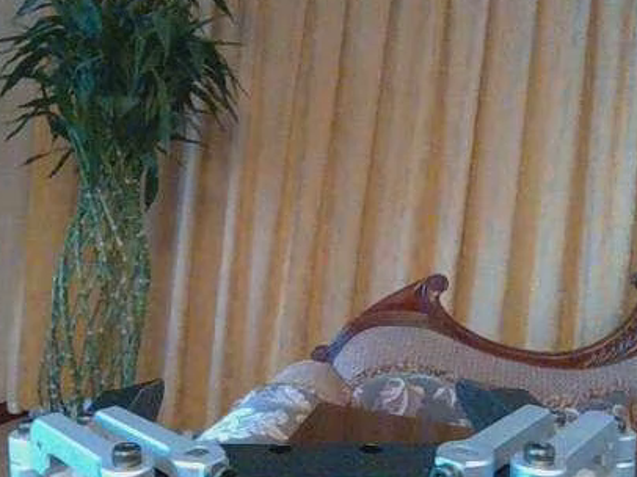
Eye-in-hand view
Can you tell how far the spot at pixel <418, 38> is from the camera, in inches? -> 93.2in from the camera.
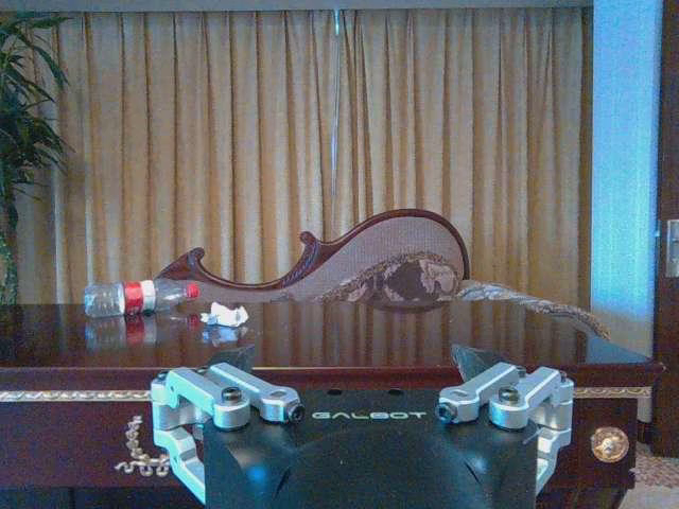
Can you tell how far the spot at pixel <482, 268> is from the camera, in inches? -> 105.3in from the camera.
